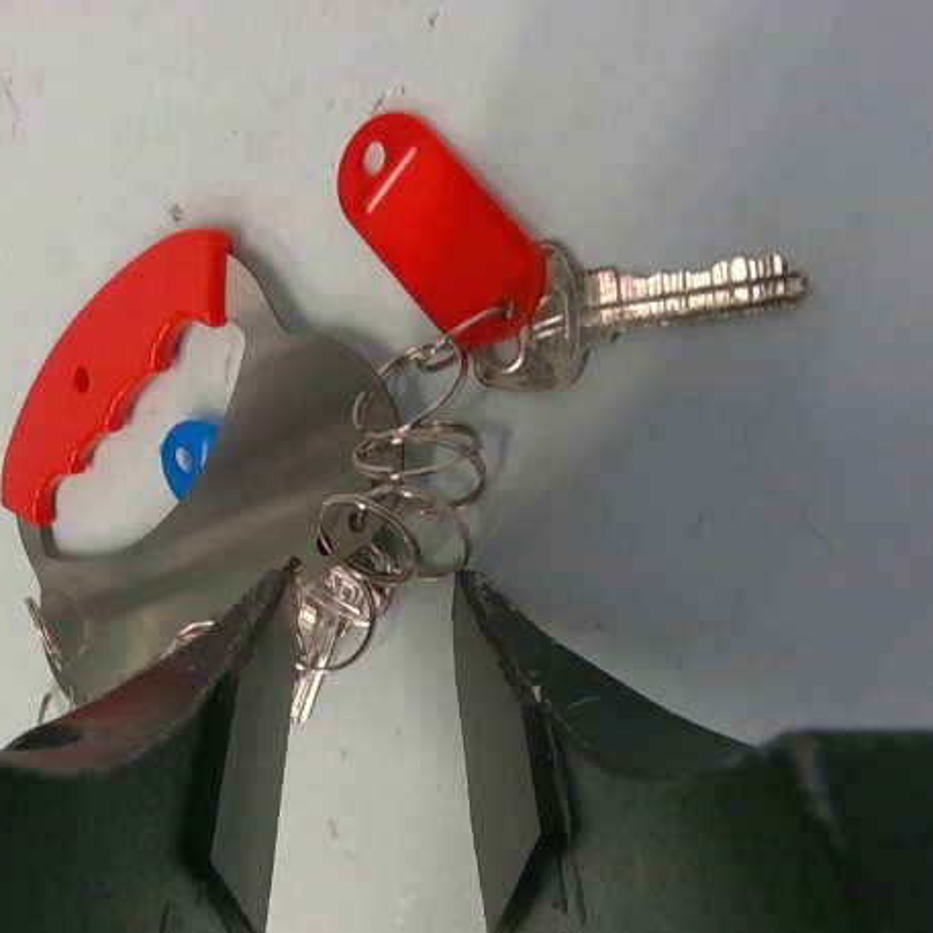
Which way should I push the oblong red plastic tag near 484,235 to get it closer to the small blue key cap near 192,454: right or left, from the camera's view?
left
To switch this shot from landscape to portrait, suppose you rotate it a quarter turn to the right, clockwise. Would the oblong red plastic tag near 484,235 then sit above or below the small blue key cap near 192,454?
below
